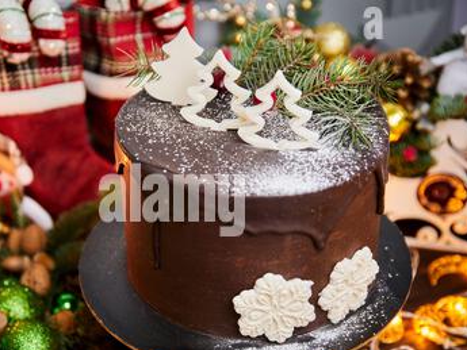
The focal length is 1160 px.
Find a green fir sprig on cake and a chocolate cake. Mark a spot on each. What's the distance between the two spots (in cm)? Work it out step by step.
Green fir sprig on cake: pixel (306, 73), depth: about 85.8 cm
Chocolate cake: pixel (278, 211), depth: about 78.1 cm
Gap in the image plane: about 10.7 cm
Depth gap = 85.8 - 78.1 = 7.7 cm
Straight-line distance = sqrt(gap in the image plane^2 + depth gap^2) = sqrt(10.7^2 + 7.7^2) = 13.2 cm
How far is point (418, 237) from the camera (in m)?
1.08
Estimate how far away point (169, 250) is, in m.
0.82
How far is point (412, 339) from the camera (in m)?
1.00
